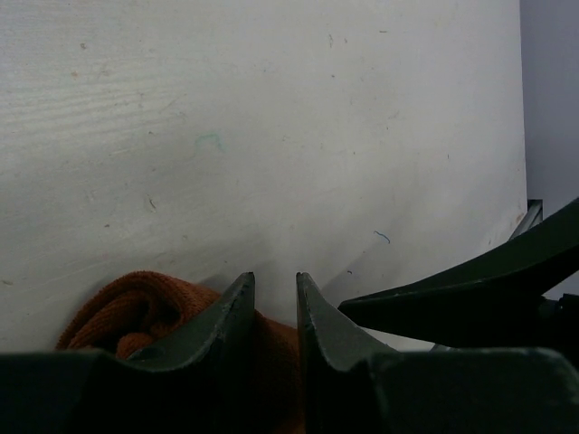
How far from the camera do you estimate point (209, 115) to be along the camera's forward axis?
15.0cm

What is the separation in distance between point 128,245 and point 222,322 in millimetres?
58

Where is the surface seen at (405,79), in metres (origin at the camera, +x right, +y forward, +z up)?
(0.085, 0.270, 0.109)

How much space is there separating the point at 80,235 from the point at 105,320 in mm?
31

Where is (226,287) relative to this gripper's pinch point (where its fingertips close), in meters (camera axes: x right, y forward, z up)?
(-0.023, 0.012, -0.006)

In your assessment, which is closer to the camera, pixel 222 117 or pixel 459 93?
pixel 222 117

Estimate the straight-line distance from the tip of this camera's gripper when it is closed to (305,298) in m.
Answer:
0.039

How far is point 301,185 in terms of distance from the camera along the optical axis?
0.629 feet

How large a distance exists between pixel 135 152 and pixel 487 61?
0.424 m

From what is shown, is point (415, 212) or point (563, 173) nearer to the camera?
point (415, 212)

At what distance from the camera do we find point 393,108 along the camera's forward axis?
0.847ft

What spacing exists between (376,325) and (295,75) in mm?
139

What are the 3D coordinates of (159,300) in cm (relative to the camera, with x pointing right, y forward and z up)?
(-4.4, 11.3, -2.6)

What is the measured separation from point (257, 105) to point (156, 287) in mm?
99

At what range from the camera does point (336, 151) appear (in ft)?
0.697

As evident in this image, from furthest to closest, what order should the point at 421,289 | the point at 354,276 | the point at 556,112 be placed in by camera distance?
1. the point at 556,112
2. the point at 354,276
3. the point at 421,289

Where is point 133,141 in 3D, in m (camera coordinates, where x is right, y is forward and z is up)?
(-0.059, 0.128, 0.029)

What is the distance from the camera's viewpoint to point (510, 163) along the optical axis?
0.491m

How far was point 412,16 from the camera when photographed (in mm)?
274

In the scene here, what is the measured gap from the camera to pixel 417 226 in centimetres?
29.3

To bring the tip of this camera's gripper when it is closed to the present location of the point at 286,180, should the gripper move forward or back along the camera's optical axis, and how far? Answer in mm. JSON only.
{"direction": "forward", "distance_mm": 35}

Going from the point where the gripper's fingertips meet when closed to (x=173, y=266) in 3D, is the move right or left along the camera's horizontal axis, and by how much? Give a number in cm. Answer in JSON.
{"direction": "left", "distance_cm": 4.1}

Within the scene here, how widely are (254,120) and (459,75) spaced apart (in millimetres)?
271

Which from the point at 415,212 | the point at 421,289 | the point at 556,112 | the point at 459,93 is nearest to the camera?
the point at 421,289

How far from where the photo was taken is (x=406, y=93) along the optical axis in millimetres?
271

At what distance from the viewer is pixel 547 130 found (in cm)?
57.3

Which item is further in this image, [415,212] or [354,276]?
[415,212]
